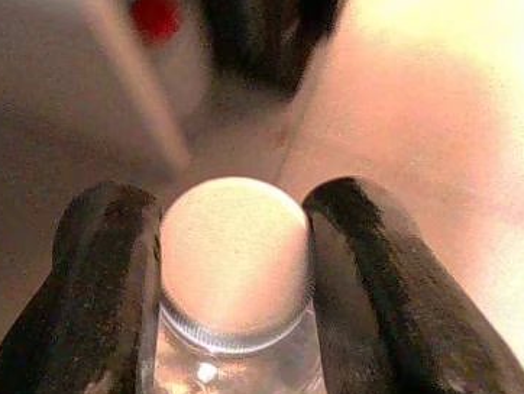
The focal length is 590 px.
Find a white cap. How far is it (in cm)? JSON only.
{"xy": [235, 236], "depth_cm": 9.5}
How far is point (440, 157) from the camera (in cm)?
70.0
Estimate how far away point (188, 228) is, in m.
0.097
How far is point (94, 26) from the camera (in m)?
0.355
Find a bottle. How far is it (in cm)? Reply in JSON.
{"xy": [238, 349], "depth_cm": 9.5}
